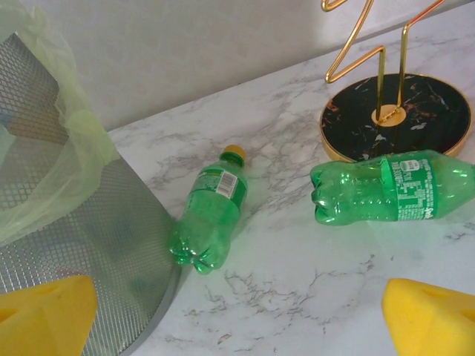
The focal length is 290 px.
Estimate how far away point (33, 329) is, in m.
0.068
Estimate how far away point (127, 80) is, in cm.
49.8
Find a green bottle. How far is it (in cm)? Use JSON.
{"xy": [421, 185], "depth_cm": 23.4}
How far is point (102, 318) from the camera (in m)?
0.242
